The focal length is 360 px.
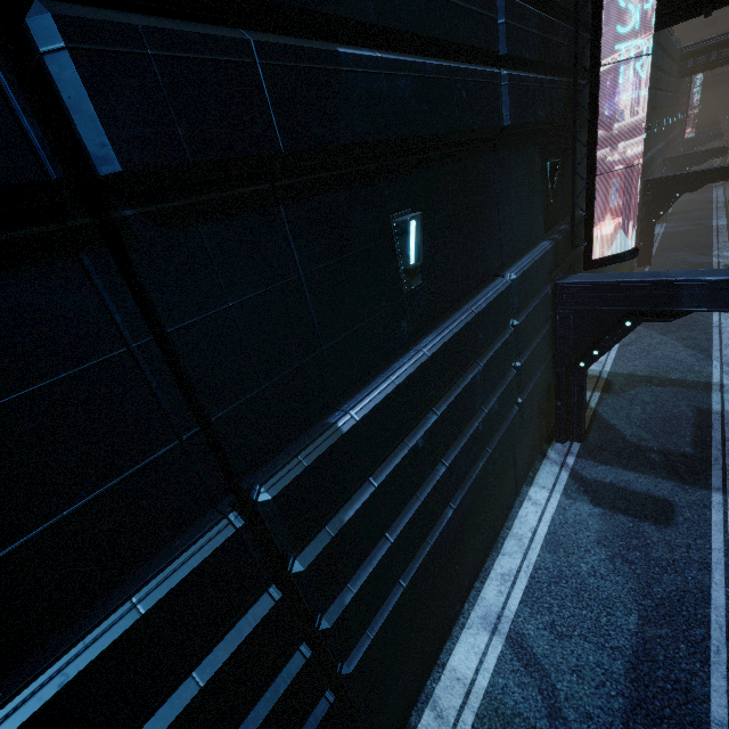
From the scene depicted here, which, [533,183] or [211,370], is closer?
[211,370]

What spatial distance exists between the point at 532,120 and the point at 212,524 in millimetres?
7989

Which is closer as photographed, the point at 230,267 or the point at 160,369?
the point at 160,369

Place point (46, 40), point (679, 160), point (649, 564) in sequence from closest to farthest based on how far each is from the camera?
point (46, 40) → point (649, 564) → point (679, 160)

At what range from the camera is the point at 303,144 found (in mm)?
2908

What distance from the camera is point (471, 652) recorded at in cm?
675

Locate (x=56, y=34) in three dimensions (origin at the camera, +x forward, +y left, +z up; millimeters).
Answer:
(1767, 1493, 1598)

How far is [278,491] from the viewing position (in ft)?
10.3

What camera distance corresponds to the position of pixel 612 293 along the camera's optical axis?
27.1 feet

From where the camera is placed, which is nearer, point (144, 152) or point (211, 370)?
point (144, 152)

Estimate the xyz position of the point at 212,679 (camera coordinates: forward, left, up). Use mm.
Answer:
(2846, 1187, -2459)

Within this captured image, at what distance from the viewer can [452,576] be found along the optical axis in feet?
22.3

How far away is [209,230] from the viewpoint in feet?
8.64

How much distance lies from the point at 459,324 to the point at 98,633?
4.95m

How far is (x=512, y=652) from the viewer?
6605 mm

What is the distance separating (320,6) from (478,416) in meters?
5.67

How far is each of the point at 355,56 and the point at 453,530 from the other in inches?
250

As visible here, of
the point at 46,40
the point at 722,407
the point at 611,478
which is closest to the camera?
the point at 46,40

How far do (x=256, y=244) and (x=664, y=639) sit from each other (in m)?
8.95

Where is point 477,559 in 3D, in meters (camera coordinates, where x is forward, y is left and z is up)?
(7.71, -2.40, -4.13)

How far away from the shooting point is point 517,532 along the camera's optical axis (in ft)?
28.3

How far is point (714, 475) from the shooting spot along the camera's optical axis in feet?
28.9

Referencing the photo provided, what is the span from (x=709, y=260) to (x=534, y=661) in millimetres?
24704
